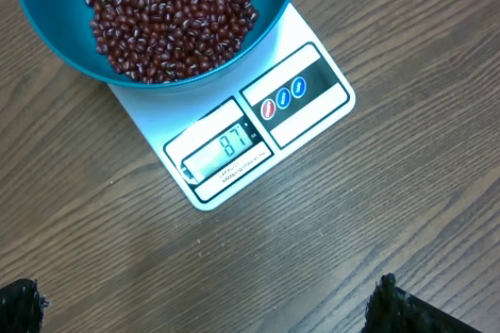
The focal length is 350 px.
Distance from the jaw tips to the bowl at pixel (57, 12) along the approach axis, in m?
0.180 meters.

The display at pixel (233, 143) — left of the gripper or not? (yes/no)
No.

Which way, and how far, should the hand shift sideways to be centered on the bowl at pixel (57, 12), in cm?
Left by 10.0 centimeters.

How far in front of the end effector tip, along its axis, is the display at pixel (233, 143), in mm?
181 millimeters.

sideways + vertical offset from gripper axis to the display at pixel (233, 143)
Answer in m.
Right by 0.018 meters and down by 0.021 meters.

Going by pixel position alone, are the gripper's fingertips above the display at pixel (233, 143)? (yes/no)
No.

